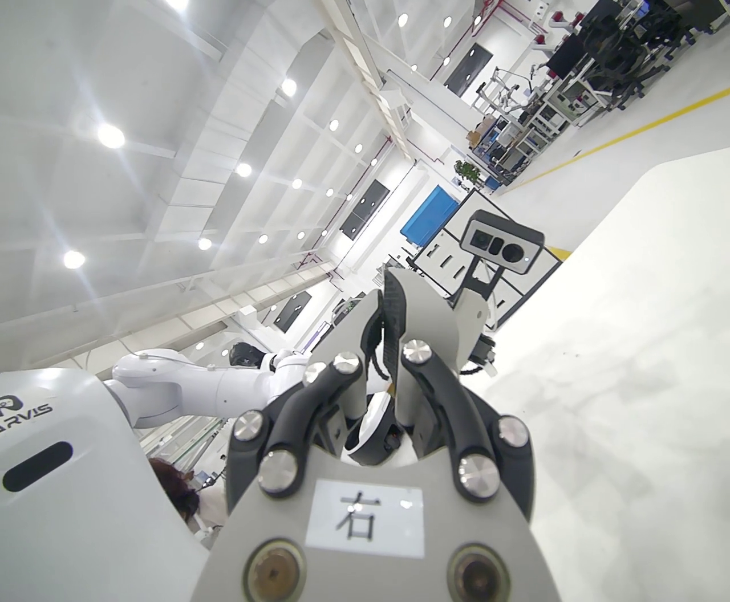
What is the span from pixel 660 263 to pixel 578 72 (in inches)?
189.32

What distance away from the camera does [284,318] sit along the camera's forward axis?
638.7 cm

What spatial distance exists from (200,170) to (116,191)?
917 millimetres

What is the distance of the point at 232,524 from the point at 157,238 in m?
4.34

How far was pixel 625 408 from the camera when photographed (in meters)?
0.24

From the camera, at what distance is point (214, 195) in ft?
11.95

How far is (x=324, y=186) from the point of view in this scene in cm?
580.3

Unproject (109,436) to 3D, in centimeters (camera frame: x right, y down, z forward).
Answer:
(-35.3, 20.0, 33.2)

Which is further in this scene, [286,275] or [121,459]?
[286,275]

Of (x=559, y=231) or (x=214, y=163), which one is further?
(x=214, y=163)

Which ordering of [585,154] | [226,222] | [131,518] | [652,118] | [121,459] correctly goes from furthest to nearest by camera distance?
[226,222]
[585,154]
[652,118]
[121,459]
[131,518]

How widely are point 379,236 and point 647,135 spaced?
4.61 m

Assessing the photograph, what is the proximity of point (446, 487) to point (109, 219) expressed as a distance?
4.20 m

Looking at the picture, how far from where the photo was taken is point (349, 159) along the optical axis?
5869 millimetres

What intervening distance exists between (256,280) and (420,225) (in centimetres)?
474.6

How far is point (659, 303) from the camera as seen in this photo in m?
0.28

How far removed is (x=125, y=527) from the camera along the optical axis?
0.911 ft

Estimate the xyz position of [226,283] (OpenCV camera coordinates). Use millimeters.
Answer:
(-2785, -100, 5183)

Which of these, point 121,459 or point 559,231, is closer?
point 121,459

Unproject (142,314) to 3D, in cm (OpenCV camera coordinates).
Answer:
(-351.5, 41.3, 398.6)

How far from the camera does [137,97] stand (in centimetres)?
236.6

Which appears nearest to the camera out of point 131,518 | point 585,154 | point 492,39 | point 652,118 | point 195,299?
point 131,518

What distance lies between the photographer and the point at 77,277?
2.91 meters
